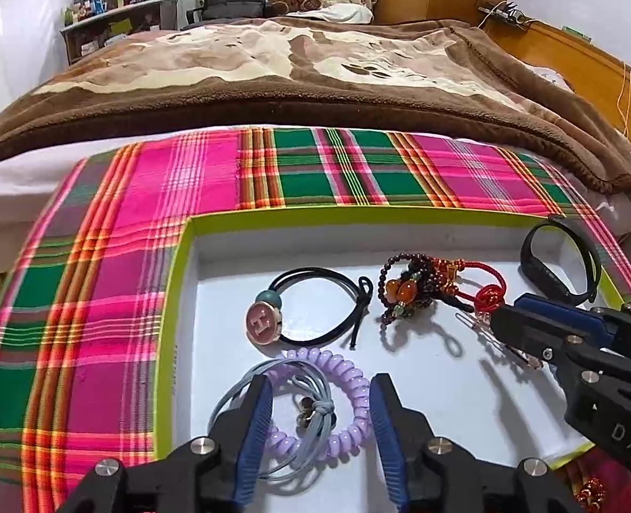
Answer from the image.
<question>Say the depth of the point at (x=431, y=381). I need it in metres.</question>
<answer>0.143 m.</answer>
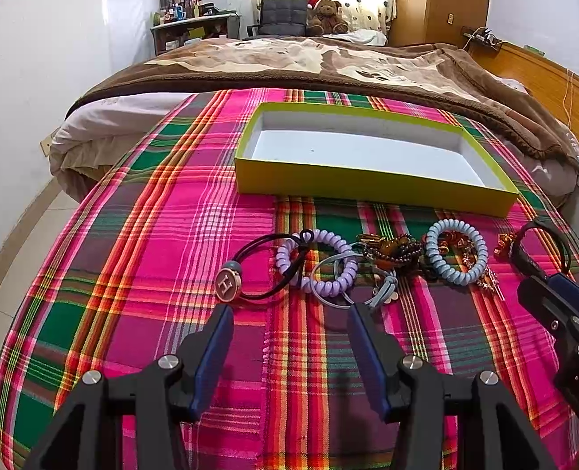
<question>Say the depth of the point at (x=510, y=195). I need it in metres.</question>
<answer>0.201 m.</answer>
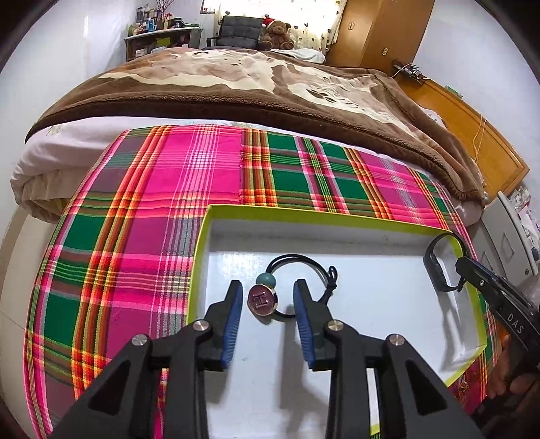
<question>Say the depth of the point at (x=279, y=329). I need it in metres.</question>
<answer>0.123 m.</answer>
